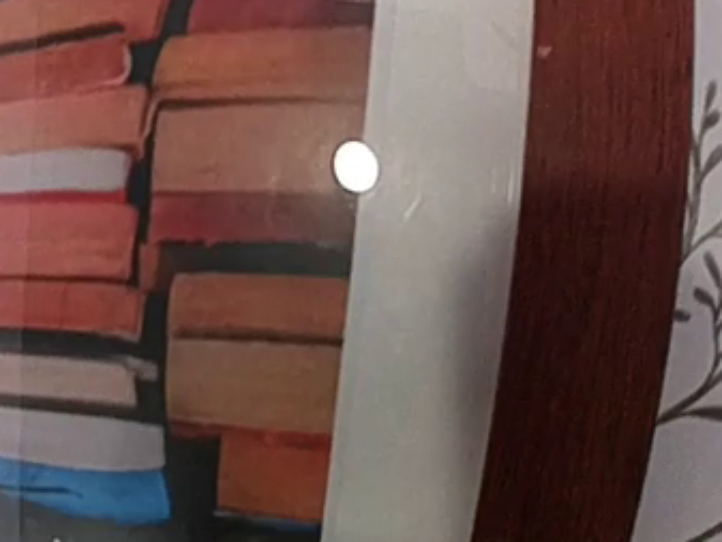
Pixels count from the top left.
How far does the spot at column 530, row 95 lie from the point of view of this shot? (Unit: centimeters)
About 10.4 centimeters.
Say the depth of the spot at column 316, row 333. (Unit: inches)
It's about 4.3 inches away.
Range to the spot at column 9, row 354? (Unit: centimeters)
Its depth is about 11.8 centimeters.
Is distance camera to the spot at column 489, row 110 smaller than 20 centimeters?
yes
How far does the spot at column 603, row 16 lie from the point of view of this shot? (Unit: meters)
Around 0.102 meters.
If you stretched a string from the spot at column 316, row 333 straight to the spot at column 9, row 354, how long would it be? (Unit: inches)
Looks like 2.2 inches.
